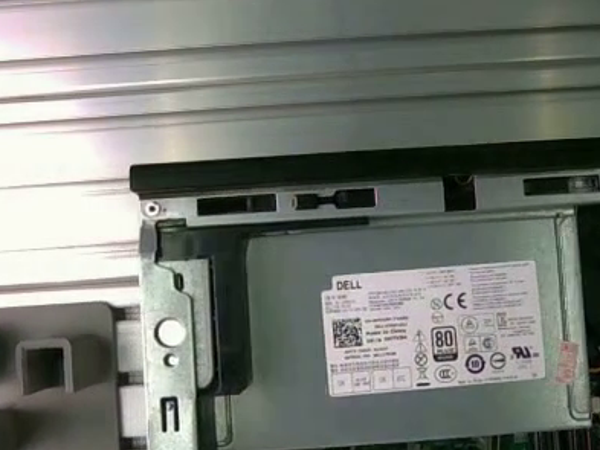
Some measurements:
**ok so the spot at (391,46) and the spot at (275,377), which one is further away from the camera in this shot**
spot at (391,46)

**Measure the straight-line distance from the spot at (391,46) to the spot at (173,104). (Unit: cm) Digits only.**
14.2

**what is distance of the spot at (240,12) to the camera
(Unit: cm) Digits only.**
39.2

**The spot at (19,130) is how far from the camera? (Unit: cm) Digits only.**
38.7

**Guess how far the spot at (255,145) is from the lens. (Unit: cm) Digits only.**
38.3

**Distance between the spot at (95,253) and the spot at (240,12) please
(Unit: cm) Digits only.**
17.6

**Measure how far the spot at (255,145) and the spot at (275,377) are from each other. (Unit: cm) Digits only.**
20.2

